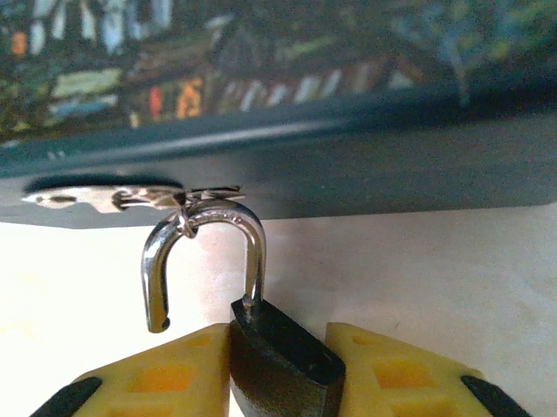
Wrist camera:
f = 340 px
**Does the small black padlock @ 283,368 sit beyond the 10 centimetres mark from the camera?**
No

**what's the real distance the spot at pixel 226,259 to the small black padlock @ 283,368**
4.6 centimetres

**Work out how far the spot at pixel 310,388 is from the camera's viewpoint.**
6.6 centimetres

